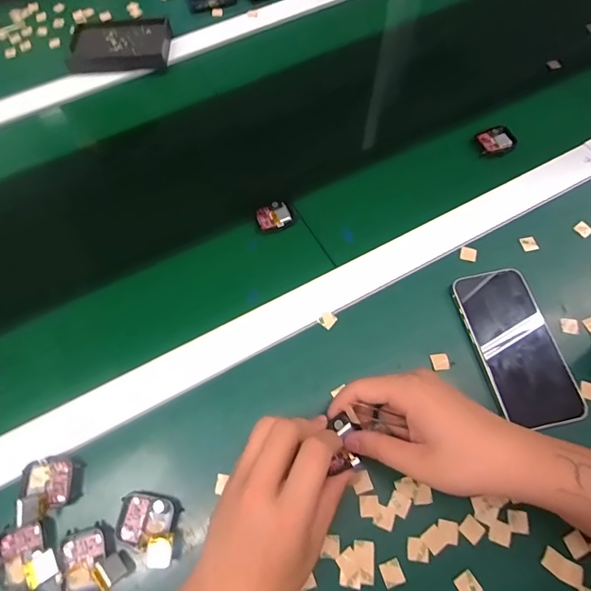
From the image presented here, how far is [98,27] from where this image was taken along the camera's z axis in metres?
0.576

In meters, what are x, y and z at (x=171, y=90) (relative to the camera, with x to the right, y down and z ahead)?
(-0.184, -0.304, 0.580)

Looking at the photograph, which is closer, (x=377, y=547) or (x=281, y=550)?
(x=281, y=550)

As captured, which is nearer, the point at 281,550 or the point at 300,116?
the point at 281,550

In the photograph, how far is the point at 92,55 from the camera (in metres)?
0.547

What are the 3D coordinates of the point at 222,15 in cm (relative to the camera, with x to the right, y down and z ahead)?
(-11.5, -43.7, 61.0)

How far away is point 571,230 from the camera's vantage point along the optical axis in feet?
1.442

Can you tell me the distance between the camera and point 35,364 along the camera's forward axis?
1.330 feet

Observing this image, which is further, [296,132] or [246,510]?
[296,132]

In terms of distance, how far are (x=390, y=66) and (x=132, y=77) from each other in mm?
518

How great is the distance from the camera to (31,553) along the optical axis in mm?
311

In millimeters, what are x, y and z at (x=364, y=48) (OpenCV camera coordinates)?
(149, -539, 864)

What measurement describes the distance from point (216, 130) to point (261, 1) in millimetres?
210

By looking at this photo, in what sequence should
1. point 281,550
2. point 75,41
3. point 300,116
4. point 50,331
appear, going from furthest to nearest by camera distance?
point 300,116 > point 75,41 > point 50,331 > point 281,550

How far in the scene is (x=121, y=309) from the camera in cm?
49.0

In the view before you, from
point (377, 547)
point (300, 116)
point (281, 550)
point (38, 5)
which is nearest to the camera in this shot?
point (281, 550)

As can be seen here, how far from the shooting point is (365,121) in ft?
3.137

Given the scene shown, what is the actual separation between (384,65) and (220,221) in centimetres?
46.3

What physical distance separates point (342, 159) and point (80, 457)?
908 millimetres

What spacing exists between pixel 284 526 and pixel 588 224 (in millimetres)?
435

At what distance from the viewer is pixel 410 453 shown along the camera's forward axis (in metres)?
0.288

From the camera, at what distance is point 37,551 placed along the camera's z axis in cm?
31.2

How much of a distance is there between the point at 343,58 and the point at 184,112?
17.20 inches
